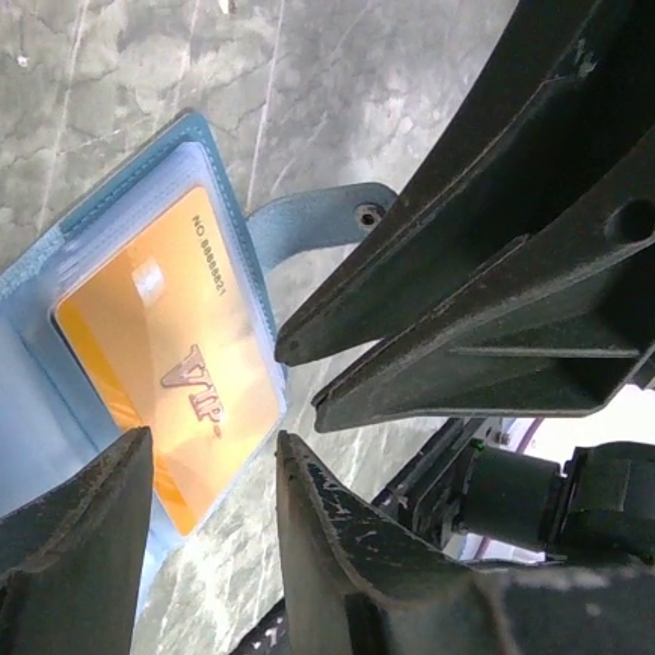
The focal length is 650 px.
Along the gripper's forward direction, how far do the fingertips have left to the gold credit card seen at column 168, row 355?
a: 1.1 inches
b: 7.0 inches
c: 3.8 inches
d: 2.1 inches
a
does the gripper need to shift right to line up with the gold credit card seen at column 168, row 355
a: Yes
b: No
b
